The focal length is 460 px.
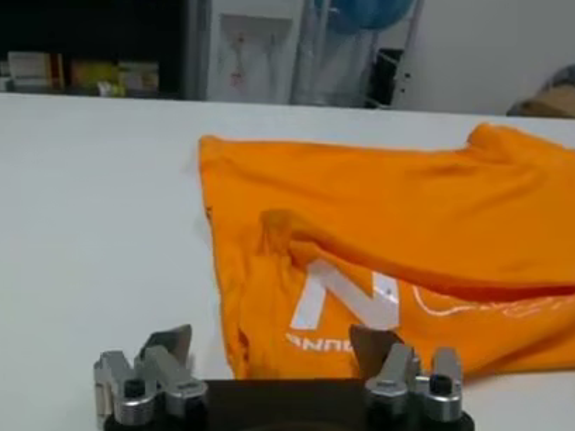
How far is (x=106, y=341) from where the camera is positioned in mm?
228

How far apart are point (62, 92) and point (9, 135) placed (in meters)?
1.321

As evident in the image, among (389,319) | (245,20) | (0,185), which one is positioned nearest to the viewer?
(389,319)

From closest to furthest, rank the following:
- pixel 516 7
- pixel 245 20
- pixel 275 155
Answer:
1. pixel 275 155
2. pixel 245 20
3. pixel 516 7

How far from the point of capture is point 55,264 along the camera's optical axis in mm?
275

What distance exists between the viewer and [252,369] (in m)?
0.224

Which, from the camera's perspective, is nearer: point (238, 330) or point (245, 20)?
point (238, 330)

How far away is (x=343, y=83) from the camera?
2069mm

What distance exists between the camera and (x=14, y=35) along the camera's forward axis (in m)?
1.599

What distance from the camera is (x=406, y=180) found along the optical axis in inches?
17.82

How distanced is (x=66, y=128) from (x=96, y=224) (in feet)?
0.618

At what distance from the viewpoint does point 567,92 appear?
7.314 feet

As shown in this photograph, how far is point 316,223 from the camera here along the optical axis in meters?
0.358

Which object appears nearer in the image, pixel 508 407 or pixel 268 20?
pixel 508 407

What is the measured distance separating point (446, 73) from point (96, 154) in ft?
6.800

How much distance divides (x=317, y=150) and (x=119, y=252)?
0.240 meters

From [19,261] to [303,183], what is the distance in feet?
0.760

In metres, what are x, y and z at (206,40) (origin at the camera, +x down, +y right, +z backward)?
(-0.573, -0.268, -1.509)

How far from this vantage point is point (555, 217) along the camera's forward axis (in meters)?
0.428

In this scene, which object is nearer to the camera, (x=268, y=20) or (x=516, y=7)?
(x=268, y=20)

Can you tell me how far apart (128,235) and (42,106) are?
0.285 meters

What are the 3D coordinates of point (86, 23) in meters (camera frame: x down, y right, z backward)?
(-0.703, -0.737, -1.649)

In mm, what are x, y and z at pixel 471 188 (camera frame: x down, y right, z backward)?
(-26, 176, -461)
